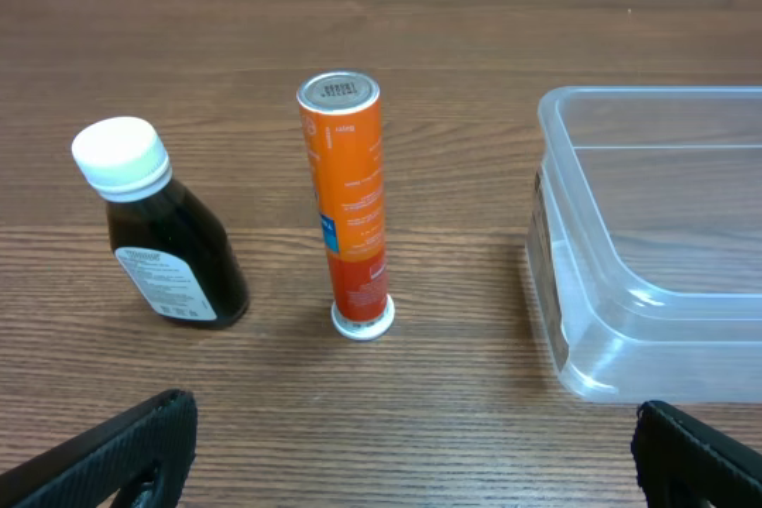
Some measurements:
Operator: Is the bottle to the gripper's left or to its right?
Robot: left
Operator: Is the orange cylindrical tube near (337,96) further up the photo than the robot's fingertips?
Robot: yes
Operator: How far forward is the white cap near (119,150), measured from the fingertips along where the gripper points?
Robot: 97 mm
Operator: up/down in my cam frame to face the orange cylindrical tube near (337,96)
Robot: up
